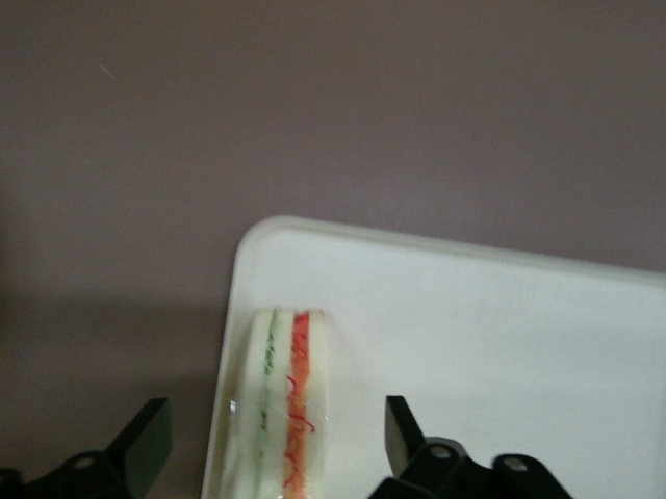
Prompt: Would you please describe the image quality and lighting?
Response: The photo is rather dim, soft and slightly grainy.

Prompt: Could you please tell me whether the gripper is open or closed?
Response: The gripper is open, with its two jaws spread apart.

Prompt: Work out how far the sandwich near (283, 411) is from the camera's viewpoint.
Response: Looks like 0.234 metres.

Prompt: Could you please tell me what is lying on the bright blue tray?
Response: The tray is white, not blue; a wrapped sandwich is on it.

